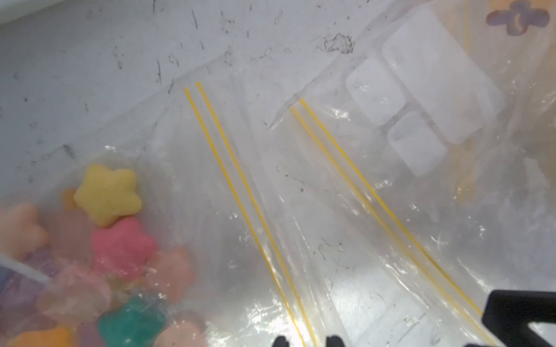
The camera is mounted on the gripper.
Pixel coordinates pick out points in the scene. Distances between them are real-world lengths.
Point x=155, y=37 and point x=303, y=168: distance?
8.3 cm
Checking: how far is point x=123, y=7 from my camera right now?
13.4 cm
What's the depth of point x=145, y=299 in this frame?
13.5 cm
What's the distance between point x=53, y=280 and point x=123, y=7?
10.9 cm
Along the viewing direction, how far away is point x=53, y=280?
12.9 cm
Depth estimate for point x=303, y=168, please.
14.0 cm
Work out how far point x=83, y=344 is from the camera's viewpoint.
12.6 cm
